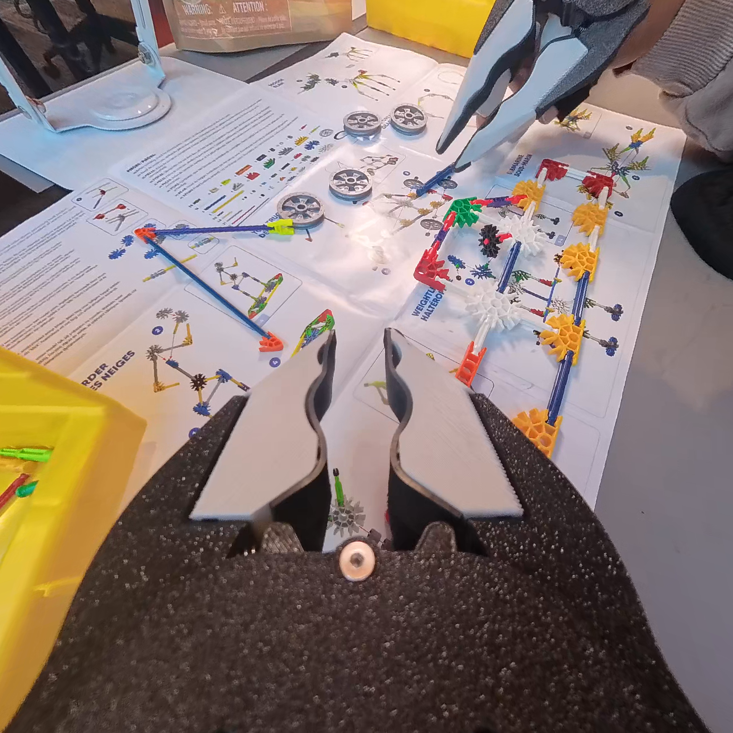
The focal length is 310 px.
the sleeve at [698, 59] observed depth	0.23 m
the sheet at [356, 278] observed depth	0.22 m
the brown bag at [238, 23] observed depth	0.37 m
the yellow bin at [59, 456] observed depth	0.12 m
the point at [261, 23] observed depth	0.37 m
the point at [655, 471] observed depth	0.17 m
